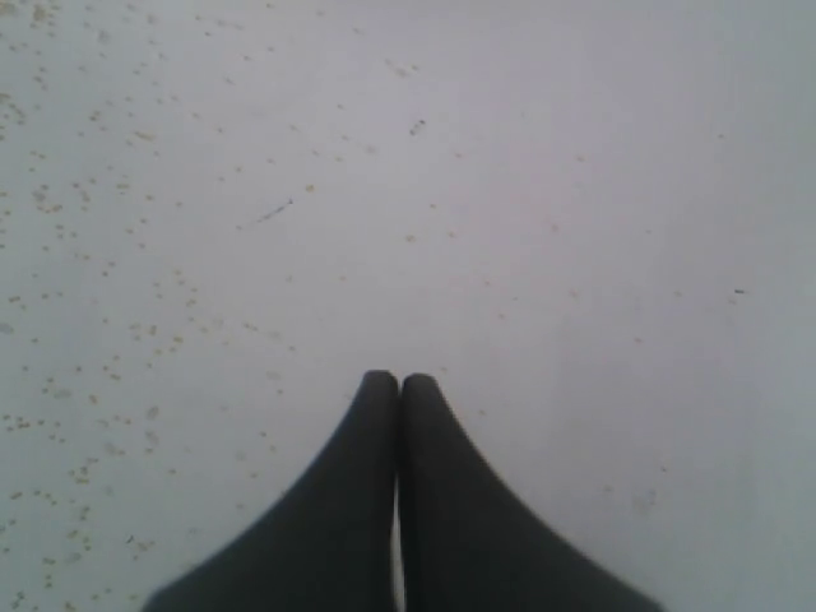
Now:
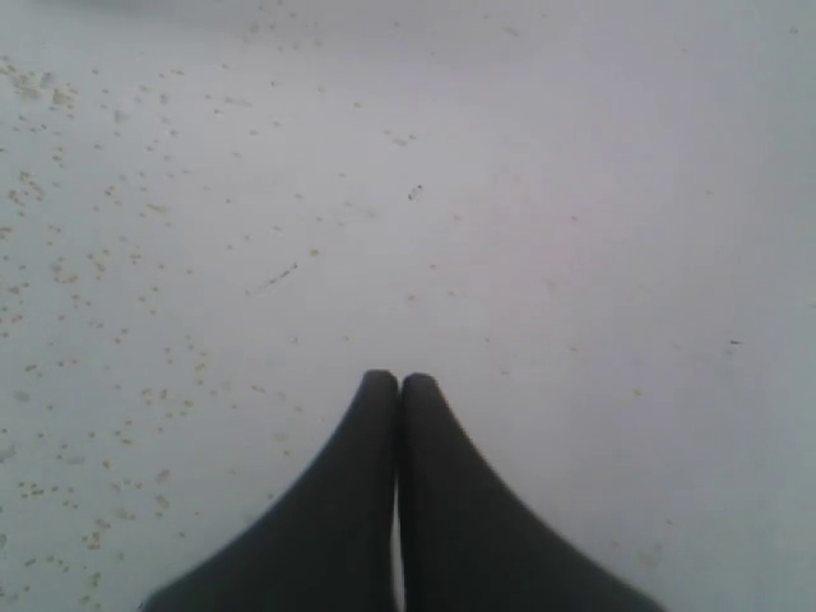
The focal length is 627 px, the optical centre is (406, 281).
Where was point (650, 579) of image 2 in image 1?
[641, 524]
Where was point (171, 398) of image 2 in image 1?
[161, 334]
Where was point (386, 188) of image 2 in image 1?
[387, 122]
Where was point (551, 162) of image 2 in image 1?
[560, 100]
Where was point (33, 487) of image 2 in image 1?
[19, 421]
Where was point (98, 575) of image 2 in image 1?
[87, 509]
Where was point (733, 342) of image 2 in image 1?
[738, 291]
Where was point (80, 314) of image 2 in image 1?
[65, 245]
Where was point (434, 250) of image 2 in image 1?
[435, 189]
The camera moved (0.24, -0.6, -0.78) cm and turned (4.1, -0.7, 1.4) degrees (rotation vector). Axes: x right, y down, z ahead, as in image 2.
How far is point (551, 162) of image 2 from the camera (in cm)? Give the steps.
In image 1: (560, 100)
Lens distortion: small
With the camera's turn undone = (560, 100) rotated by (-4.1, 0.7, -1.4) degrees = (561, 144)
Parallax in y = 144 - 162 = -18 px
Pixels from centre = 144 - 281 = -137 px
Depth = (focal length · move down - pixels from centre · move ahead) / parallax = (627 · (-0.6) - (-137) · (-0.78)) / (-18) = (-376.2 - 106.86) / (-18) = -483.06 / (-18) = 26.8 cm
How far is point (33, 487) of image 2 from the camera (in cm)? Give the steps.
In image 1: (19, 421)
Lens distortion: small
With the camera's turn undone = (19, 421) rotated by (-4.1, 0.7, -1.4) degrees = (26, 477)
Parallax in y = 477 - 487 = -10 px
Pixels from centre = 477 - 281 = 196 px
Depth = (focal length · move down - pixels from centre · move ahead) / parallax = (627 · (-0.6) - 196 · (-0.78)) / (-10) = (-376.2 - (-152.88)) / (-10) = -223.32 / (-10) = 22.3 cm
